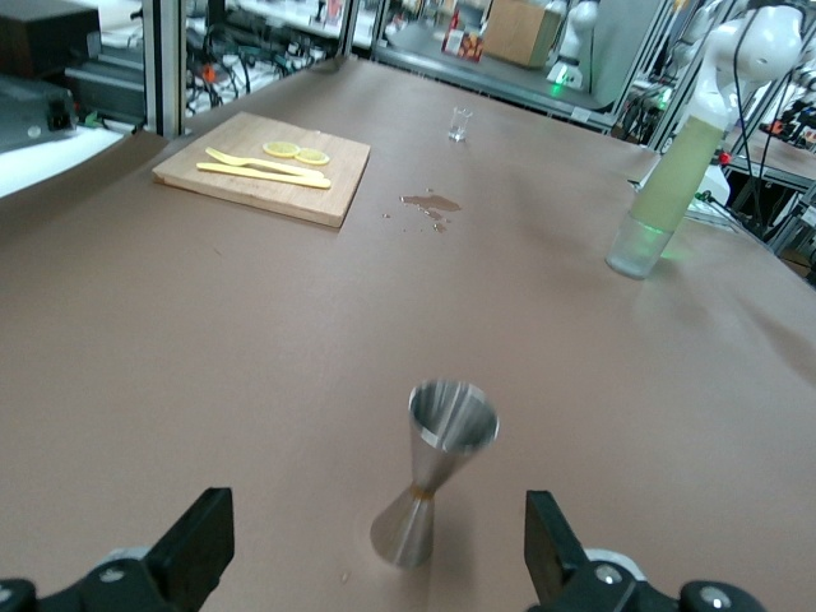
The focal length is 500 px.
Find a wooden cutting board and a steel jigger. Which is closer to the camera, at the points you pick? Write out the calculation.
Wooden cutting board: pixel (242, 137), depth: about 77.1 cm
Steel jigger: pixel (454, 421), depth: about 27.2 cm
Comparison: 27.2 < 77.1
Closer: steel jigger
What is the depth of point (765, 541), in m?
0.392
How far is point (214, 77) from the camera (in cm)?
104.8
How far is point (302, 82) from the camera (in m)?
1.253
